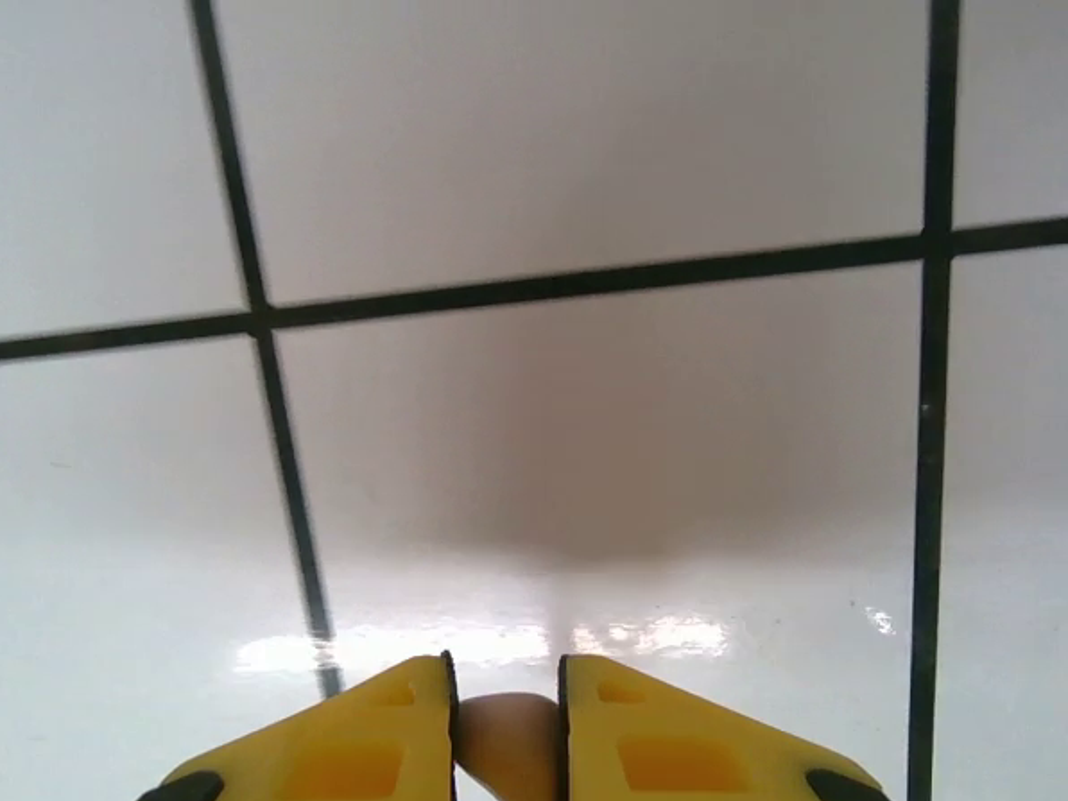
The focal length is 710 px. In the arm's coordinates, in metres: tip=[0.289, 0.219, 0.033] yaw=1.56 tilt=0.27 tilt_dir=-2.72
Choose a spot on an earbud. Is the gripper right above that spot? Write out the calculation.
Earbud: at (513, 762)
Spot straight below the gripper: (509, 698)
Error right in the picture ≈ 0.001 m
Error up in the picture ≈ -0.006 m
Picture right, in the arm's axes = (cos(yaw), sin(yaw)) = (cos(1.56), sin(1.56)) = (0.011, 1.000)
Picture up, in the arm's axes = (-sin(yaw), cos(yaw)) = (-1.000, 0.011)
Move = error right × picture right + error up × picture up = 0.001 × (0.011, 1.000) + (-0.006) × (-1.000, 0.011) = (0.006, 0.001) m
Goal = tip + move = (0.289, 0.219) + (0.006, 0.001) = (0.295, 0.220) m
Length of the move = √(0.006² + 0.001²) = 0.006 m
Lined up (within 0.02 m)? 0.006 < 0.02, so yes
